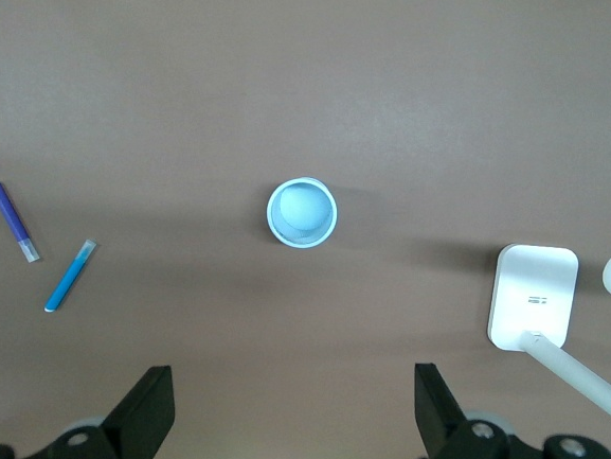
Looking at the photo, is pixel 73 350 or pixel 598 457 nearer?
pixel 598 457

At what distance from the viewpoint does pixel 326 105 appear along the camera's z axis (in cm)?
59.7

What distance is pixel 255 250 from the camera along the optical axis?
25.02 inches

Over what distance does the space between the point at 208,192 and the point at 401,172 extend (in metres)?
0.293

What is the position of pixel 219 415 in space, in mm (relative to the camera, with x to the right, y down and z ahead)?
(-141, 305, 682)

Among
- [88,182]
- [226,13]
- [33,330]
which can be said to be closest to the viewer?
[226,13]

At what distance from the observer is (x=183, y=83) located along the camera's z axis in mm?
600

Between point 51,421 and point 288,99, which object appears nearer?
point 288,99

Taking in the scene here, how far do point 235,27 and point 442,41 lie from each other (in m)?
0.298

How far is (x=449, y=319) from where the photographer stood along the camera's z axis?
641 millimetres

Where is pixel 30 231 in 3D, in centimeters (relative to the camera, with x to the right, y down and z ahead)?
(-42.5, 0.3, 64.5)

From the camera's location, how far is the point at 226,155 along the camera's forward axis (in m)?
0.614

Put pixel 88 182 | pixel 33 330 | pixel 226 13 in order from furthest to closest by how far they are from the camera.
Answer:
pixel 33 330 > pixel 88 182 > pixel 226 13

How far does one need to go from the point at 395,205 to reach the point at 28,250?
565mm

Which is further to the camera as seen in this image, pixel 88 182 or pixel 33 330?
pixel 33 330

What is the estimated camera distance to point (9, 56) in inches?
23.78

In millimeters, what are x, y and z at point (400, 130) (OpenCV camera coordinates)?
(141, -146, 598)

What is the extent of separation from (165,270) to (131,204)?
11.4 centimetres

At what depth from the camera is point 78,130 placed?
0.617 metres

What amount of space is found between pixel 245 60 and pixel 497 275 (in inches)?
19.43

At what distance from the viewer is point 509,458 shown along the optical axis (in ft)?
0.316

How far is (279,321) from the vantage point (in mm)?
652

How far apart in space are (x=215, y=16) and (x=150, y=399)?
58.2 centimetres
